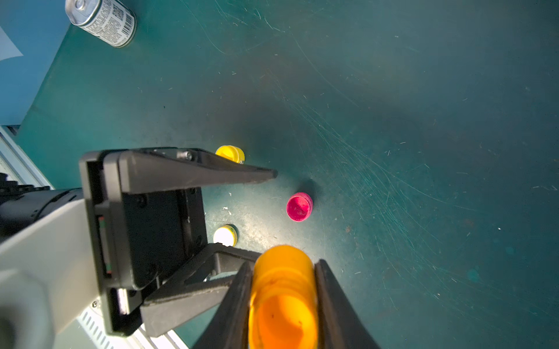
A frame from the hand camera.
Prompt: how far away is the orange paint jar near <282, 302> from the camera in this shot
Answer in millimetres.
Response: The orange paint jar near <282, 302> sits about 71 millimetres away.

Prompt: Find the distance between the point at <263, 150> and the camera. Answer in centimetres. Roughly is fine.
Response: Estimated at 30 centimetres.

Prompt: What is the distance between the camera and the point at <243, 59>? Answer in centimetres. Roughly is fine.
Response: 31 centimetres from the camera.

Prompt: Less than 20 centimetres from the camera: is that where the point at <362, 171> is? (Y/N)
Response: N

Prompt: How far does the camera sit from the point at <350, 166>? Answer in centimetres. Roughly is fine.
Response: That's 26 centimetres.

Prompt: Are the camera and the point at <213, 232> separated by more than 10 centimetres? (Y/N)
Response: Y

